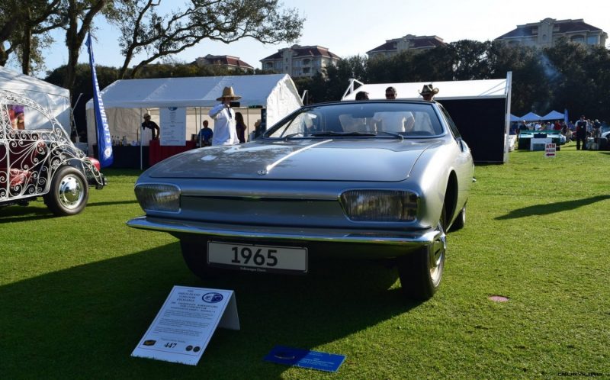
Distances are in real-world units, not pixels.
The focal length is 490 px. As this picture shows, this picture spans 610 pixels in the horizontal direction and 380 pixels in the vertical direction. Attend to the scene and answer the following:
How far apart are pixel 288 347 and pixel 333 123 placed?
1944 mm

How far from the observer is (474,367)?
7.64 ft

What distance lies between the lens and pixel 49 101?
1430cm

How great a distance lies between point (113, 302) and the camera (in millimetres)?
3297

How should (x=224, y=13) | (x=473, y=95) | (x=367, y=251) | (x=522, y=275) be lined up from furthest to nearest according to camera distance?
(x=224, y=13)
(x=473, y=95)
(x=522, y=275)
(x=367, y=251)

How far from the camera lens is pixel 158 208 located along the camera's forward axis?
2979 mm

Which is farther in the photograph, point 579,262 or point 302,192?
point 579,262

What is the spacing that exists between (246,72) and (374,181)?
47.0m

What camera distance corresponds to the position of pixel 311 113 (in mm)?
4152

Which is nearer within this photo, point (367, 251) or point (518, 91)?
point (367, 251)

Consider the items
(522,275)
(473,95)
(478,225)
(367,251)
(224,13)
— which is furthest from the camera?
(224,13)

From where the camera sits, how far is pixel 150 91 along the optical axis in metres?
15.5

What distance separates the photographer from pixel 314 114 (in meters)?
4.12

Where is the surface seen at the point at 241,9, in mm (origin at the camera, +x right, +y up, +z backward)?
(-2890, 8185, -22250)

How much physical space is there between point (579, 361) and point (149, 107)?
14463 mm

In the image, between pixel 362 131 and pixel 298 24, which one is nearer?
pixel 362 131

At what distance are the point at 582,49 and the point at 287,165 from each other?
58643 mm

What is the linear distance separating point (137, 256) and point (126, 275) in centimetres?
63

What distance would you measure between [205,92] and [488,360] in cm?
1363

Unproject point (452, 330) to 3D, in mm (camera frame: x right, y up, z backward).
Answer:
(831, -788, -2760)

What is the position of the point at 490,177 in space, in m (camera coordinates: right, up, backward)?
(4.39, 0.30, -11.60)

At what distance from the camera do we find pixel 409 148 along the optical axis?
3.10 m

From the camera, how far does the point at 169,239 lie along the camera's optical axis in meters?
5.14
